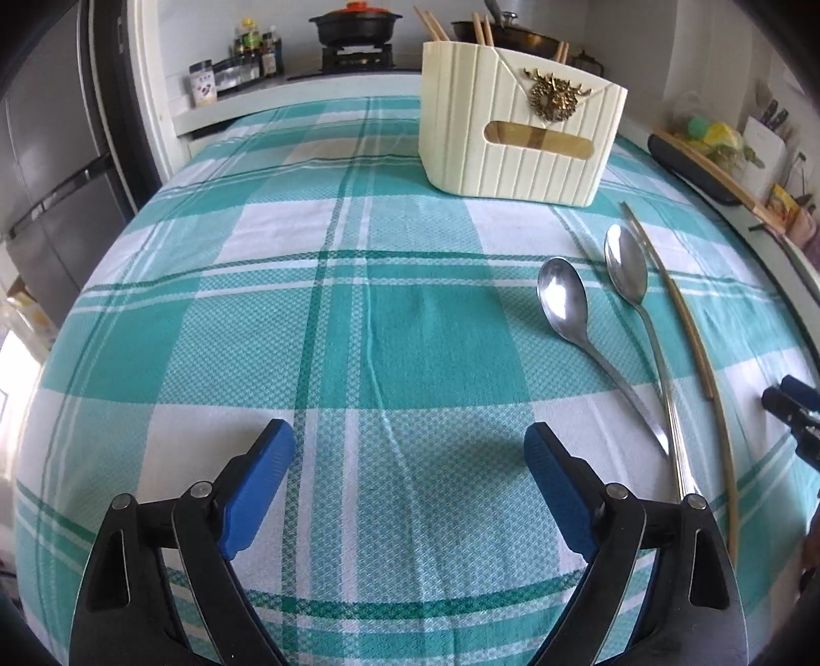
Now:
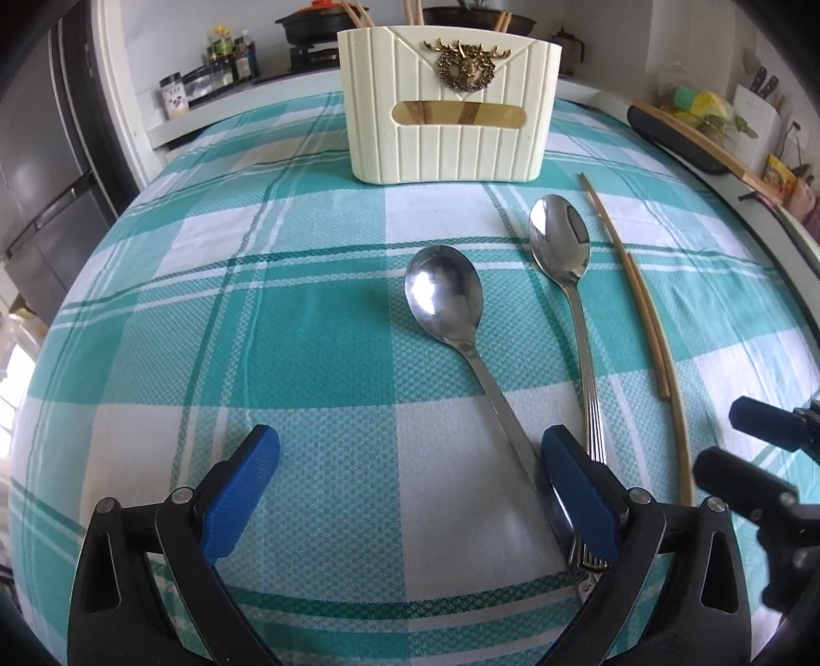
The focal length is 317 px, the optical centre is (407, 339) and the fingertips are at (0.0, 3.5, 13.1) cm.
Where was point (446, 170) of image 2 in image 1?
[520, 189]
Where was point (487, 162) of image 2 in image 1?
[556, 186]
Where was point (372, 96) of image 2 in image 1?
[469, 112]
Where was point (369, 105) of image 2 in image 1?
[464, 120]
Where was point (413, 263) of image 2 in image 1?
[544, 270]
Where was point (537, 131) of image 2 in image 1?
[600, 163]
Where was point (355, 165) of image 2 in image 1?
[433, 173]
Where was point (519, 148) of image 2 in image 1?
[583, 177]
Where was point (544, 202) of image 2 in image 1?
[616, 231]
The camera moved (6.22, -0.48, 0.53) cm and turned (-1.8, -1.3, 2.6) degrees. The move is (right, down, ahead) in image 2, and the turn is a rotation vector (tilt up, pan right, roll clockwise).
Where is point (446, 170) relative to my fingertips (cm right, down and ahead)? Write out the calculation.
Match in image 1: (520, 189)
Lens distortion: too large to triangulate
Depth by eye ≈ 21.5 cm
Right of the camera ≈ 2.9 cm
Down from the camera ≈ -12.8 cm
From the fingertips = (right, down, depth) − fingertips = (2.9, -12.8, 21.5) − (0.0, 3.5, 13.1) = (2.9, -16.3, 8.4) cm
Between the fingers? no
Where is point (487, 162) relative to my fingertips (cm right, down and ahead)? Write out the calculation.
Match in image 1: (556, 186)
Lens distortion: too large to triangulate
Depth by eye ≈ 21.1 cm
Right of the camera ≈ 6.2 cm
Down from the camera ≈ -13.6 cm
From the fingertips = (right, down, depth) − fingertips = (6.2, -13.6, 21.1) − (0.0, 3.5, 13.1) = (6.2, -17.1, 8.0) cm
Between the fingers? no
